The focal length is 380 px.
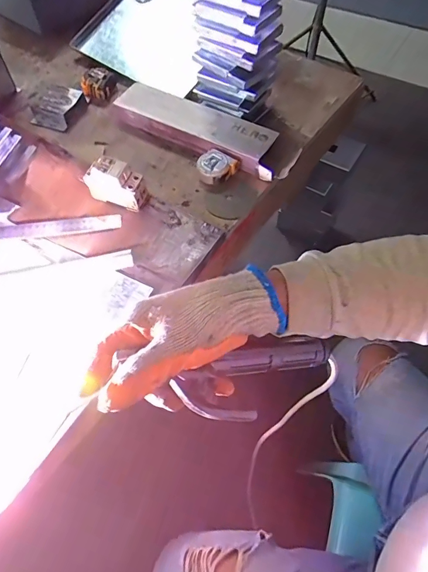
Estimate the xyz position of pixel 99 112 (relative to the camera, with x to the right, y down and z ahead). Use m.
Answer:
(-0.222, -0.335, 0.729)

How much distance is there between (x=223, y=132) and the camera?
2.158 feet

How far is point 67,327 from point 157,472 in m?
0.374

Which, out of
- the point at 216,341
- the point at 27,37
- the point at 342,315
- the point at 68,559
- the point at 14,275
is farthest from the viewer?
the point at 27,37

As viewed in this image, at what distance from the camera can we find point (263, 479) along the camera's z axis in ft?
2.390

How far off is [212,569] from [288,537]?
0.219m

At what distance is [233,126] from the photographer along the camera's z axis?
657 millimetres

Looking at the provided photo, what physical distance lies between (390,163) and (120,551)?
49.07 inches

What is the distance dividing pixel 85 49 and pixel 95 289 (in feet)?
2.275

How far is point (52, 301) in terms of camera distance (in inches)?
19.79

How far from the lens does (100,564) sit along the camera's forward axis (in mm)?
605

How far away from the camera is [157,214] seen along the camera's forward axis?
582 millimetres

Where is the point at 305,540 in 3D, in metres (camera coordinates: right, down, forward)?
(0.163, 0.451, 0.668)

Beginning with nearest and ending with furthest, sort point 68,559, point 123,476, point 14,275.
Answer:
point 14,275, point 68,559, point 123,476

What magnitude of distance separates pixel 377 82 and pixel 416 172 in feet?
2.605

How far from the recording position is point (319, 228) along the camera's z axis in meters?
1.291

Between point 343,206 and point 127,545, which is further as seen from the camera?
point 343,206

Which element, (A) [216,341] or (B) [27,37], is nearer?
(A) [216,341]

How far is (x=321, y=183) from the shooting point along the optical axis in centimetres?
116.5

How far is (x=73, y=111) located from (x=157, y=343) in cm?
62.2

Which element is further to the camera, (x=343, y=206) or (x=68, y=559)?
(x=343, y=206)

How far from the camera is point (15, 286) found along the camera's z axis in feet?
1.643

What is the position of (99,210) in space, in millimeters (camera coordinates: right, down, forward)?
(-181, -120, 597)
